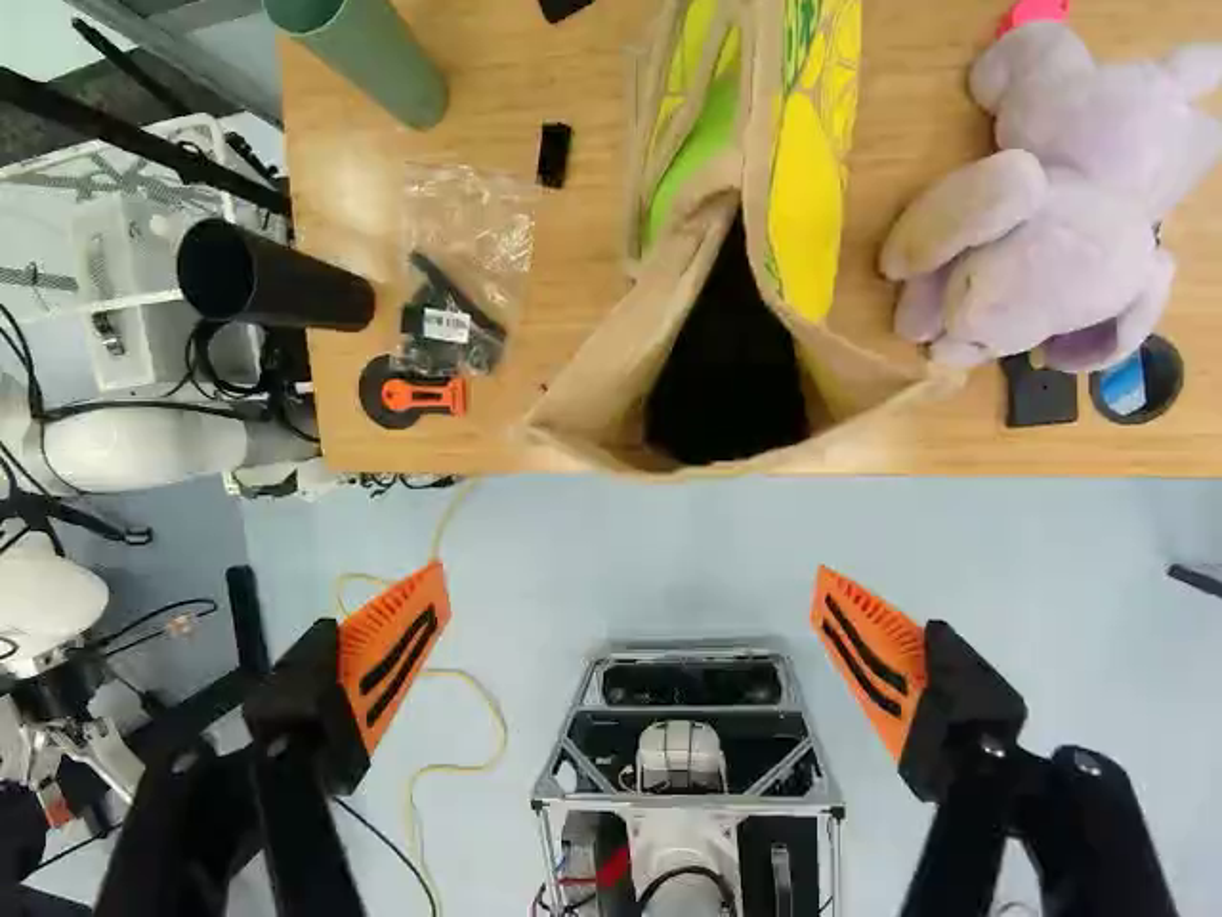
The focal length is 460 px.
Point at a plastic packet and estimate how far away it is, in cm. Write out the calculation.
Location: (468, 220)
Edges: (464, 371), (472, 168)
Apparent size = sqrt((472 - 464)^2 + (371 - 168)^2) = 203 px
Actual size ≈ 22.0 cm
Distance = focal length * actual size / apparent size = 460 * 22.0 / 203 = 49.9 cm
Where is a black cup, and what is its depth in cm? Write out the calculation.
Location: (239, 276)
Edges: (258, 323), (289, 249)
Apparent size = sqrt((289 - 258)^2 + (323 - 249)^2) = 80 px
Actual size ≈ 7.5 cm
Distance = focal length * actual size / apparent size = 460 * 7.5 / 80 = 43.1 cm
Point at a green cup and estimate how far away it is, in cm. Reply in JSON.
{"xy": [363, 39], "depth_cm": 36.7}
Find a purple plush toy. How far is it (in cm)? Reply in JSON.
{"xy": [1028, 249], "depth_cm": 30.4}
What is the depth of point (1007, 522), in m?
1.13
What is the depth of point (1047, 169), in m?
0.34
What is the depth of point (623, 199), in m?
0.48
